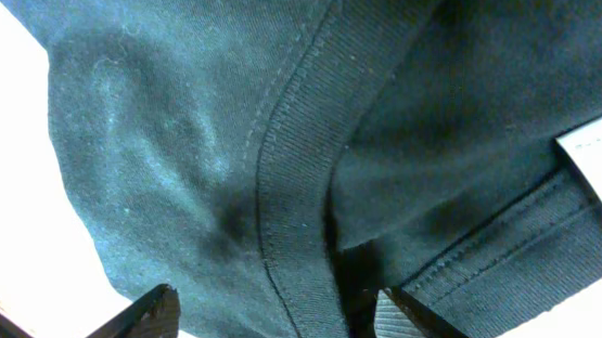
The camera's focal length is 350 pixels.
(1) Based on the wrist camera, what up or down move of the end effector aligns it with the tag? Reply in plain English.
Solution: In the end effector frame, the vertical misalignment between the approach axis and the tag is 1.6 inches up.
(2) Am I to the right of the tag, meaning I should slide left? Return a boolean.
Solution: False
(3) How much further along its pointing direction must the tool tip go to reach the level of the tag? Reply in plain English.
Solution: Moving straight along its axis, the tool tip reaches the level of the tag after 0.4 inches.
